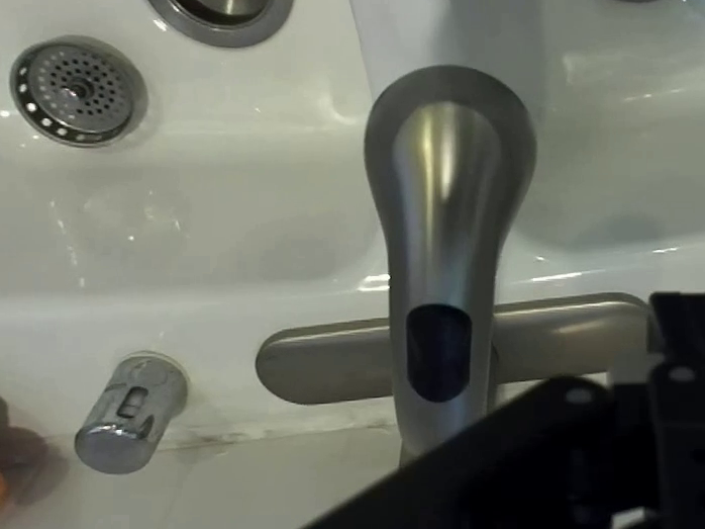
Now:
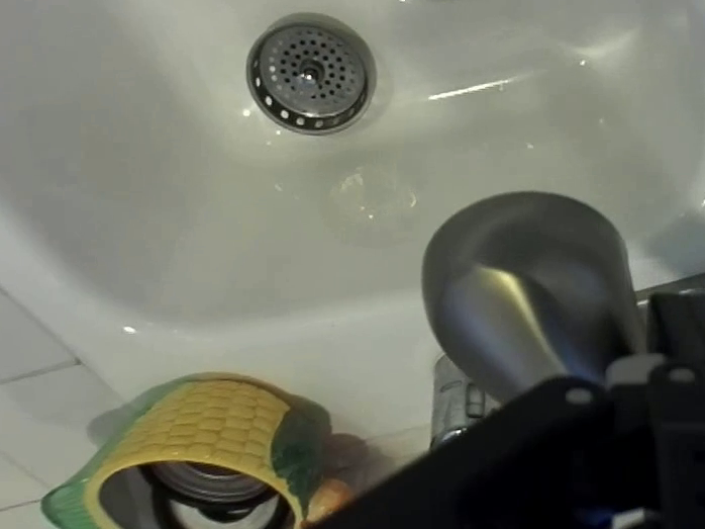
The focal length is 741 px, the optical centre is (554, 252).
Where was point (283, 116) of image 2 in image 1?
[44, 124]
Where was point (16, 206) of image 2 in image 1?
out of view
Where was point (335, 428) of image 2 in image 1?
[12, 421]
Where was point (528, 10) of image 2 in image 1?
[296, 75]
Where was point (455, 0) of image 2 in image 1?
[228, 53]
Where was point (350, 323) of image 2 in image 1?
[36, 316]
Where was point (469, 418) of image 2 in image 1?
[120, 417]
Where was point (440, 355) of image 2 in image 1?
[124, 361]
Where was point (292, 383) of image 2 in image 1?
out of view
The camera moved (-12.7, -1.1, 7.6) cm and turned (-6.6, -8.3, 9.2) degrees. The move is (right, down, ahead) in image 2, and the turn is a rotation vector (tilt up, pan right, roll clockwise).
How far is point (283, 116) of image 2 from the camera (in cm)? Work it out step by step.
Same point in image 1: (44, 124)
Lens distortion: small
Without the rotation = (44, 124) rotated by (6.6, 8.3, -9.2) degrees = (162, 120)
Disparity in x = 162 - 283 = -121 px
Pixels from centre = 162 - 554 = -392 px
Depth = (focal length * move right - pixels from centre * move ahead) / disparity = (741 * (-12.7) - (-392) * 7.6) / (-121) = (-9410.7 - (-2979.2)) / (-121) = -6431.5 / (-121) = 53.2 cm
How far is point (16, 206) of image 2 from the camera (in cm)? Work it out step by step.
Same point in image 1: out of view, so can't triangulate
Estimated depth ~ 38.1 cm
